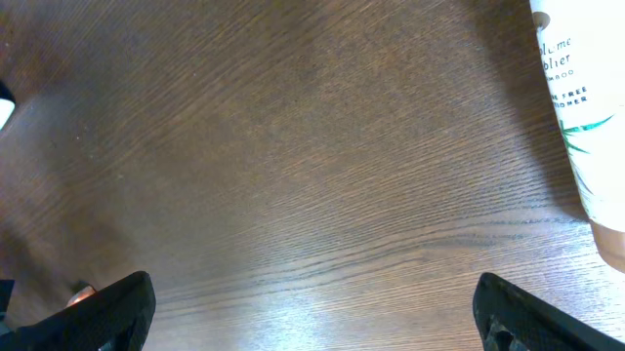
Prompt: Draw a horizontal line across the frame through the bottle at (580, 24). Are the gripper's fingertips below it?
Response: Yes.

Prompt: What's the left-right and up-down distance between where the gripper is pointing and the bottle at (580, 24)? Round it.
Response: Right by 10 centimeters and up by 7 centimeters.

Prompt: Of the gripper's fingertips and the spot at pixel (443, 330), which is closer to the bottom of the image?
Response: The spot at pixel (443, 330).

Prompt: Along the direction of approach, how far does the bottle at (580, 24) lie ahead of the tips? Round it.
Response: About 6 centimeters.

